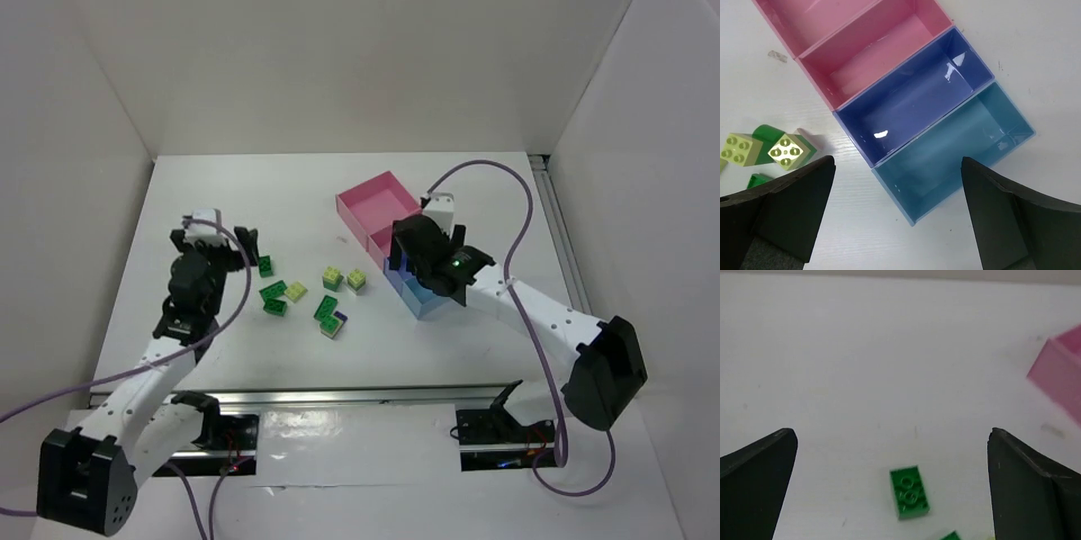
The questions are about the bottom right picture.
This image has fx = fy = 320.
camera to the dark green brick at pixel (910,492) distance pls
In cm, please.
31.9 centimeters

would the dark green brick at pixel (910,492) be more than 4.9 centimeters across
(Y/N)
N

